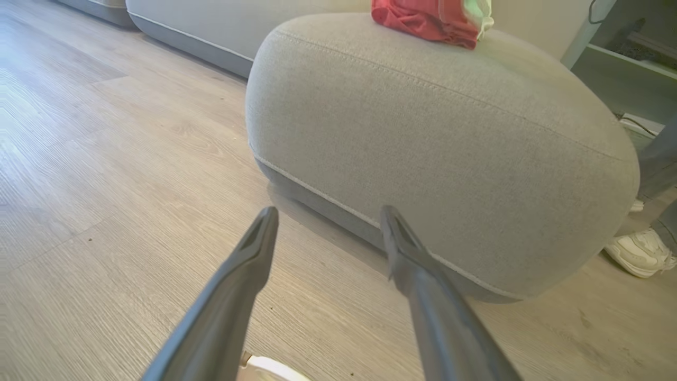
Verify: the surface at (162, 132) has smaller depth from the camera than the seat at (449, 159). Write 1 for yes and 0 for no.
Answer:
0
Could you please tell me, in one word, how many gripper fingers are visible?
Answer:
Two
Where along the depth axis is the surface at (215, 154), counting from the camera in mm? Number only.
Answer:
673
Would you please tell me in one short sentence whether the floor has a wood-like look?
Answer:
Yes, the floor has a wood-like look.
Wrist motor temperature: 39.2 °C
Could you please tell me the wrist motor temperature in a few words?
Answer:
39.2 °C
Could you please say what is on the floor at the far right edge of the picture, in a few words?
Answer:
A white shoe
